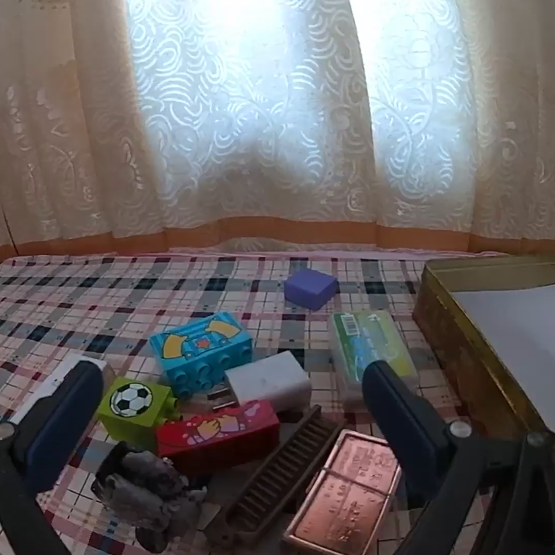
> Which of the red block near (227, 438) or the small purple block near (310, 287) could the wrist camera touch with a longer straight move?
the small purple block
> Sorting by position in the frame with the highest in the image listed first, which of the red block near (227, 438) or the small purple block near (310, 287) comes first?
the small purple block
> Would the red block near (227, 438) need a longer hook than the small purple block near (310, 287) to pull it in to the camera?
no
